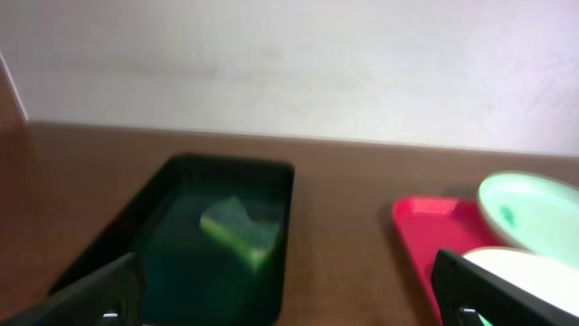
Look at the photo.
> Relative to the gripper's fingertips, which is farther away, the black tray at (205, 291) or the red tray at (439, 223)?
red tray
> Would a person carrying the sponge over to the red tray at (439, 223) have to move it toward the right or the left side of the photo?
right
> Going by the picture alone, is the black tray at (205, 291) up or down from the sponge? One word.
down
